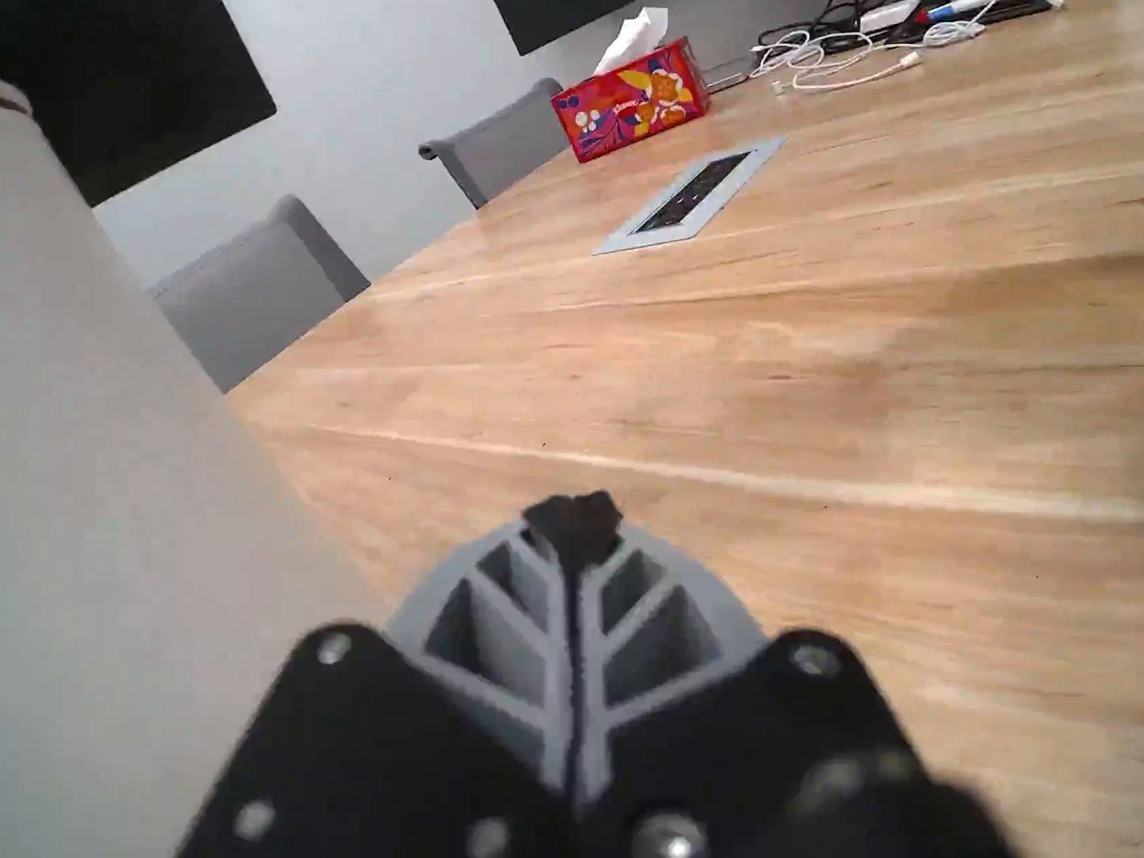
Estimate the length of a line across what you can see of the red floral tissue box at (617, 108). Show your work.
Physical span ≈ 23.1 cm
Endpoints: (565, 131), (696, 74)
Apparent span = √((696 - 565)² + (131 - 74)²) = 143 px
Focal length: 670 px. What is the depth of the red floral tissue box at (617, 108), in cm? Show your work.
Distance = focal length × physical span / apparent span = 670 × 23.1 / 143 = 108.2 cm
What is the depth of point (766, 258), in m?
0.47
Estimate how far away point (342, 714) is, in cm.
6.7
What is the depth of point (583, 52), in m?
1.69
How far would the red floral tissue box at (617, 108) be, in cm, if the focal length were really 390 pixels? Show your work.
Distance = focal length × physical span / apparent span = 390 × 23.1 / 143 = 63.0 cm
